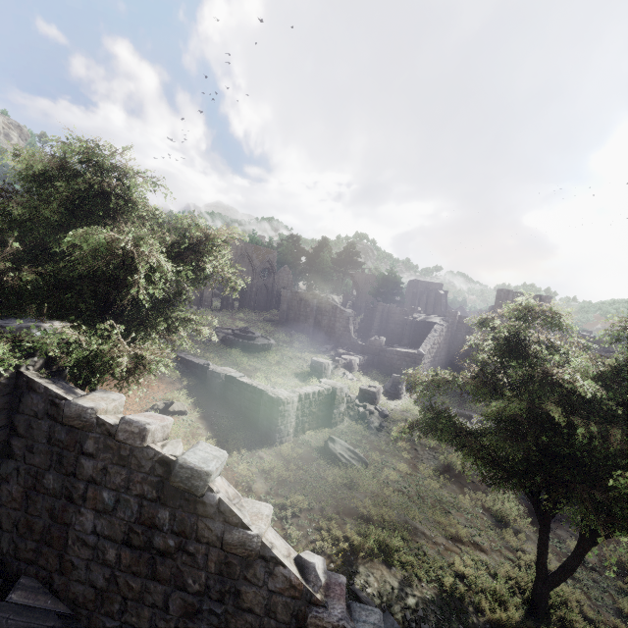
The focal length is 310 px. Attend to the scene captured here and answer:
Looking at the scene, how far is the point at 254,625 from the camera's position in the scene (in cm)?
552

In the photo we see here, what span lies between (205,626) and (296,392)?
11266 millimetres

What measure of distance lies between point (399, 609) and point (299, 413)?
919cm

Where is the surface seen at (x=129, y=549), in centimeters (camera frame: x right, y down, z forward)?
(-344, 439, 584)

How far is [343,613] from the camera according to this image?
5.40 m

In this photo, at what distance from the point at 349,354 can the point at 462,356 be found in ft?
51.5

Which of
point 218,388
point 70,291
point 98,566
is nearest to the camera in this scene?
point 98,566

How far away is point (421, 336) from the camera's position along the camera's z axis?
40.9 meters

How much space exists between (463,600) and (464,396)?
25.5 meters

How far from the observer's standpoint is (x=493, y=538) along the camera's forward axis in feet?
42.4

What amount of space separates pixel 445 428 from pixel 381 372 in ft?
78.6

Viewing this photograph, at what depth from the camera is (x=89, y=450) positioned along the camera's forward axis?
598 cm

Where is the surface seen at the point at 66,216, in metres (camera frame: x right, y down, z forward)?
(-6.42, -2.53, 8.13)

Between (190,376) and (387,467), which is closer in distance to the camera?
(387,467)

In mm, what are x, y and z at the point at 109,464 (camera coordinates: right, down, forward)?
(-3853, 2837, 5914)

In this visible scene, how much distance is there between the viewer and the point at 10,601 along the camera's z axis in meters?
5.82

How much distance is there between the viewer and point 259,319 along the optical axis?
41.7 meters

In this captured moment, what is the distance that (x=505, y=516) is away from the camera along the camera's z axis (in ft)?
45.8

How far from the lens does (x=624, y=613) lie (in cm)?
1067

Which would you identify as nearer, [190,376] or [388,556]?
[388,556]

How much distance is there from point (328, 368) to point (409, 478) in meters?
12.1

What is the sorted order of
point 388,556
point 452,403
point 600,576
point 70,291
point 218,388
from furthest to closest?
point 452,403 → point 218,388 → point 600,576 → point 388,556 → point 70,291

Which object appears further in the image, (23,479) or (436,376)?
(436,376)
